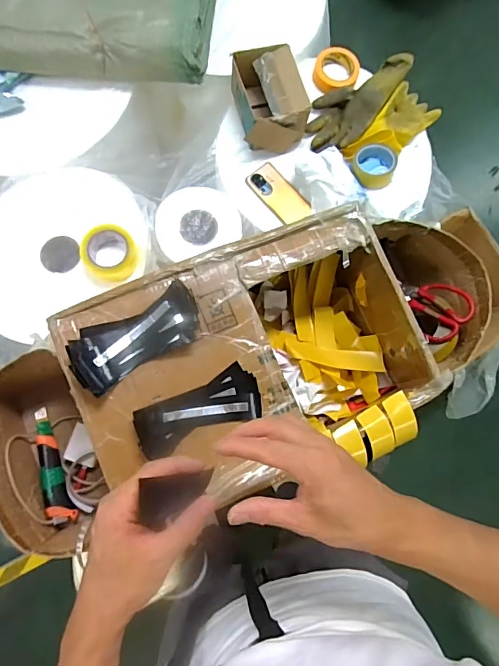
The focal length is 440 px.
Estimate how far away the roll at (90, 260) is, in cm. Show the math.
Edge pixels: (79, 253), (138, 253)
Real span parallel to the image plane ~ 12.3 cm
Span in the image = 138 - 79 = 59 px
Distance = focal length * real span / span in the image = 440 * 12.3 / 59 = 91.7 cm
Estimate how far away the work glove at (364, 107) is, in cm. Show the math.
Edge pixels: (306, 126), (412, 66)
Real span parallel to the image plane ~ 28.3 cm
Span in the image = sqrt((412 - 306)**2 + (126 - 66)**2) = 122 px
Distance = focal length * real span / span in the image = 440 * 28.3 / 122 = 102.1 cm
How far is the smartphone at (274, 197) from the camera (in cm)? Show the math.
Edge pixels: (256, 170), (302, 219)
Real span parallel to the image plane ~ 15.2 cm
Span in the image = sqrt((302 - 256)**2 + (219 - 170)**2) = 67 px
Distance = focal length * real span / span in the image = 440 * 15.2 / 67 = 99.8 cm
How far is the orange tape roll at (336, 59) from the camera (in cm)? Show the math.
Edge pixels: (312, 70), (360, 70)
Real span parallel to the image plane ~ 11.4 cm
Span in the image = 360 - 312 = 48 px
Distance = focal length * real span / span in the image = 440 * 11.4 / 48 = 104.5 cm
